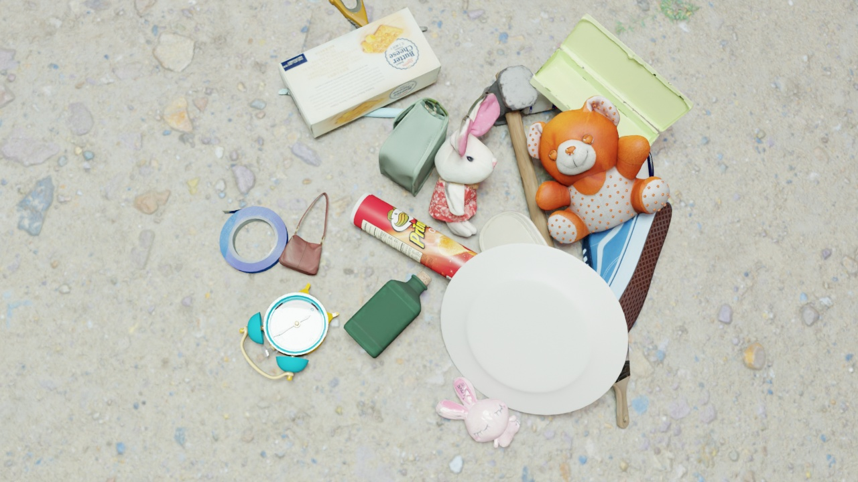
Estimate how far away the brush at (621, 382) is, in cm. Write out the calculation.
Edges: (628, 346), (626, 427)
Real size across the line of sight: about 11.0 cm
Apparent size = sqrt((628 - 626)^2 + (427 - 346)^2) = 81 px
Focal length: about 620 px
Distance from the camera = focal length * real size / apparent size = 620 * 11.0 / 81 = 84.2 cm
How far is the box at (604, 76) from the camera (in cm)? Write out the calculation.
Edges: (562, 42), (667, 129)
Real size across the line of sight: about 18.4 cm
Apparent size = sqrt((667 - 562)^2 + (129 - 42)^2) = 136 px
Distance from the camera = focal length * real size / apparent size = 620 * 18.4 / 136 = 83.9 cm
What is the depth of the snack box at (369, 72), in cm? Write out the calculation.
Edges: (294, 103), (427, 41)
Real size across the line of sight: about 21.1 cm
Apparent size = sqrt((427 - 294)^2 + (103 - 41)^2) = 147 px
Distance from the camera = focal length * real size / apparent size = 620 * 21.1 / 147 = 89.0 cm
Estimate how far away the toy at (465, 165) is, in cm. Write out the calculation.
Edges: (490, 92), (450, 230)
Real size across the line of sight: about 19.4 cm
Apparent size = sqrt((490 - 450)^2 + (230 - 92)^2) = 144 px
Distance from the camera = focal length * real size / apparent size = 620 * 19.4 / 144 = 83.5 cm
